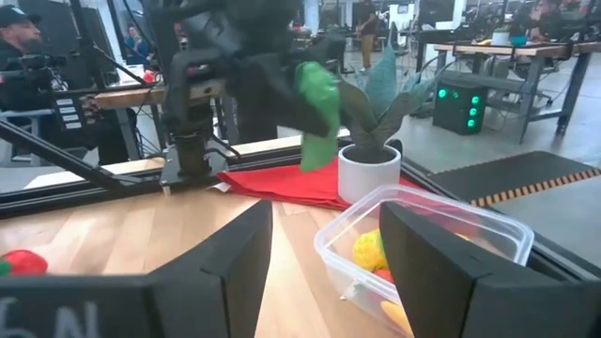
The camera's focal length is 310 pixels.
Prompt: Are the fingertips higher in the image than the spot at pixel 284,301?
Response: yes

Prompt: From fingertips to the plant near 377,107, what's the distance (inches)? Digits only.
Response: 13.9

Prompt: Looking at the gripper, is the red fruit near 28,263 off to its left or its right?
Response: left

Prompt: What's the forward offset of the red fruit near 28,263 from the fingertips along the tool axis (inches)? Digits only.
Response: 7.8

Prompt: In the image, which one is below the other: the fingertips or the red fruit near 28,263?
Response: the red fruit near 28,263

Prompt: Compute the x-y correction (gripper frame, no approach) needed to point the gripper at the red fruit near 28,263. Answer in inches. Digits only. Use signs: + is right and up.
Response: [-13.1, -7.1]

